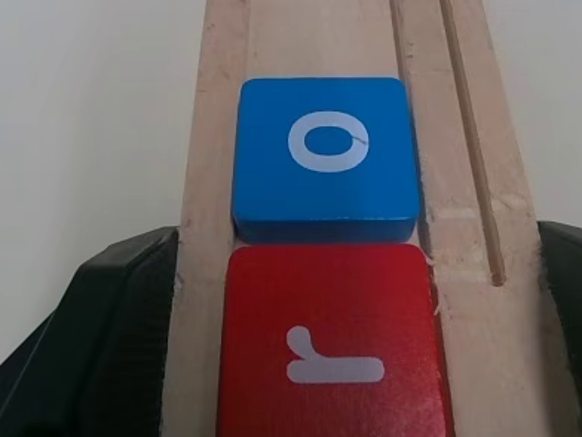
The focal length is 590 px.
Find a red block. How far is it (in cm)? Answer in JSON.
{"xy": [331, 354], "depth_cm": 8.5}
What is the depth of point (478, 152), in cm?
10.2
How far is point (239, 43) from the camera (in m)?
0.123
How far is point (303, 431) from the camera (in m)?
0.078
